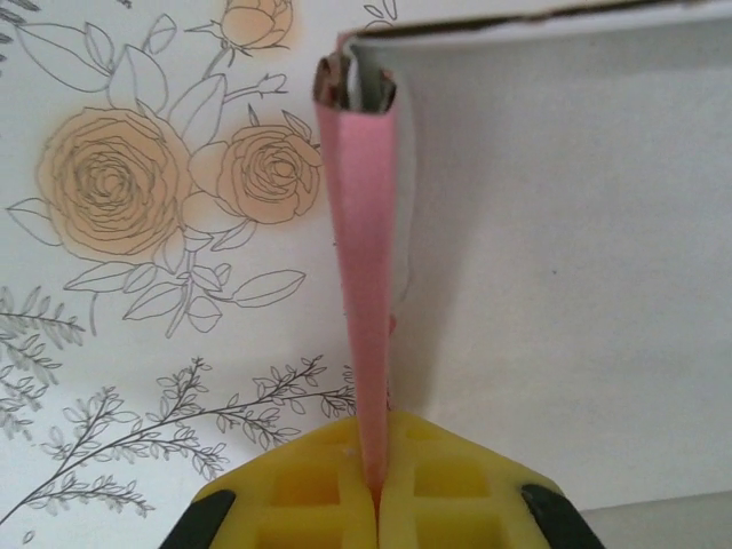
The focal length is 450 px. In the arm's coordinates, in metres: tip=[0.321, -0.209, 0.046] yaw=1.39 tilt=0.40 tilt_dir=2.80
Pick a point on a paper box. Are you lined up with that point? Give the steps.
Paper box: at (549, 263)
Spot straight below the gripper: (370, 394)
Error right in the image ≈ 0.047 m
Error up in the image ≈ 0.035 m
Image right, in the arm's axes = (cos(yaw), sin(yaw)) = (cos(1.39), sin(1.39)) = (0.180, 0.984)
Image up, in the arm's axes = (-sin(yaw), cos(yaw)) = (-0.984, 0.180)
Move = error right × image right + error up × image up = 0.047 × (0.180, 0.984) + 0.035 × (-0.984, 0.180) = (-0.026, 0.053) m
Target = tip + move = (0.321, -0.209) + (-0.026, 0.053) = (0.295, -0.156) m
Distance to move = √((-0.026)² + 0.053²) = 0.059 m
Lined up (within 0.02 m)? 0.059 ≥ 0.02, so no
